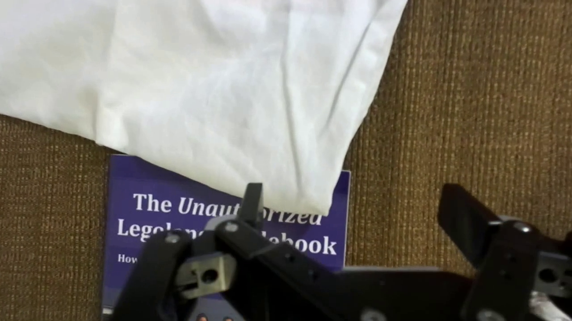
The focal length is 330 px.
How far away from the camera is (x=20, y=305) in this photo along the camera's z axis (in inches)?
9.36

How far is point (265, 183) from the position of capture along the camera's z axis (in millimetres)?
184

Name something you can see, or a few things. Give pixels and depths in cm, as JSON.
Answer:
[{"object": "towel", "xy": [232, 97], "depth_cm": 19.1}]

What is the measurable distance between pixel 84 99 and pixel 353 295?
211 millimetres

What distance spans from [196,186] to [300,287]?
142 millimetres

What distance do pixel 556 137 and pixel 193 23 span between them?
0.739 ft

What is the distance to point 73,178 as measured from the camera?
9.09 inches

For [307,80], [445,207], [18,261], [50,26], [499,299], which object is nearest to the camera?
[499,299]

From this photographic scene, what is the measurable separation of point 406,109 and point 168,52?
0.15 m

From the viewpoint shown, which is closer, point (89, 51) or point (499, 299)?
point (499, 299)

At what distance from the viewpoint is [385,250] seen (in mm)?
200

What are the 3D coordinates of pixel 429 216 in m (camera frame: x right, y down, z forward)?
(0.086, 0.033, 0.198)

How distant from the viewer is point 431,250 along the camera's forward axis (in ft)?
0.65

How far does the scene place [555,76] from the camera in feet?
0.64

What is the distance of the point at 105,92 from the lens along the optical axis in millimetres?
204

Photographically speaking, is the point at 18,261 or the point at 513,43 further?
the point at 18,261

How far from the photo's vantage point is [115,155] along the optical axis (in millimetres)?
214

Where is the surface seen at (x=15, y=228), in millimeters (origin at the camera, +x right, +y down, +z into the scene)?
(-199, 49, 240)
